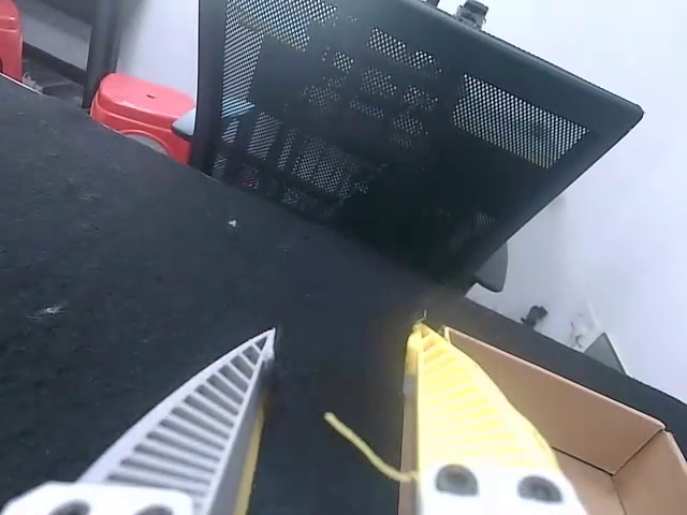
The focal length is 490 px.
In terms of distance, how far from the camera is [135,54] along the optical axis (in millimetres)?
1865

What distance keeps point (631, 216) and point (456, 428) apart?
1.34m

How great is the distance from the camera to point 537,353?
16.29 inches

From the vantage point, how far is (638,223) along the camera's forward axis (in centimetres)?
118.2

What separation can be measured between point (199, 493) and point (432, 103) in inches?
19.24

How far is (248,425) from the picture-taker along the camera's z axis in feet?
0.33

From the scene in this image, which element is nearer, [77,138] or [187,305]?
[187,305]

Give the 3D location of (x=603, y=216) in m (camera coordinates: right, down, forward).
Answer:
(0.721, -0.093, 1.292)

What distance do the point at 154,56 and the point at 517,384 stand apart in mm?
1899

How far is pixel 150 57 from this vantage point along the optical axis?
184.0cm

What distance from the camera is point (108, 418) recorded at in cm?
22.6

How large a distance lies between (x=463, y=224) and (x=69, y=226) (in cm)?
43.0

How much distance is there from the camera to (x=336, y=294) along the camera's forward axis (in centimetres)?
37.4

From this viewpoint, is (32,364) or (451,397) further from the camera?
(32,364)

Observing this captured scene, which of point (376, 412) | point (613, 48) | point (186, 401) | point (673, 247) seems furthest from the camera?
point (613, 48)

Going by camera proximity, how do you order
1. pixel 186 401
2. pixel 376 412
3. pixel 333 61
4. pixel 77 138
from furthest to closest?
pixel 333 61
pixel 77 138
pixel 376 412
pixel 186 401

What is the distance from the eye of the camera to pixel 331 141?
58.1cm

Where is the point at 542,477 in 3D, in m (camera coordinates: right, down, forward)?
(0.033, 0.035, 0.076)

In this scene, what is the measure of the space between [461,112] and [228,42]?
0.27 metres

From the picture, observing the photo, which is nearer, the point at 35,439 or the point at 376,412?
the point at 35,439

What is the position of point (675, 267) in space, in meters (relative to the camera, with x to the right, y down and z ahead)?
(0.723, 0.035, 1.023)

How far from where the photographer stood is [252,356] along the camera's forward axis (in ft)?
0.38

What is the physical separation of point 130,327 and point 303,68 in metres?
0.36
